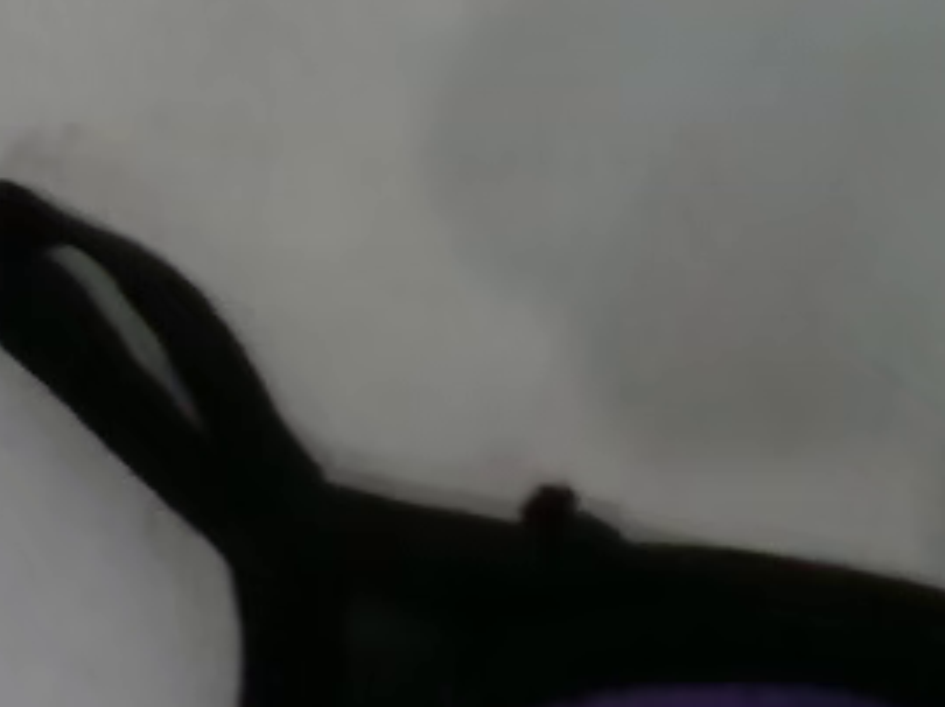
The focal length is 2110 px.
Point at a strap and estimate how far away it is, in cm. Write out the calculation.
Position in the image: (208, 439)
Edges: (74, 416), (194, 288)
Apparent span = √((194 − 74)² + (416 − 288)²) = 175 px
True span ≈ 1.9 cm
Depth = focal length × true span ÷ apparent span = 2110 × 1.9 ÷ 175 = 22.9 cm
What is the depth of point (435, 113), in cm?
24.1
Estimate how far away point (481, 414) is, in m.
0.235
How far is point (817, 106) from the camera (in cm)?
25.2
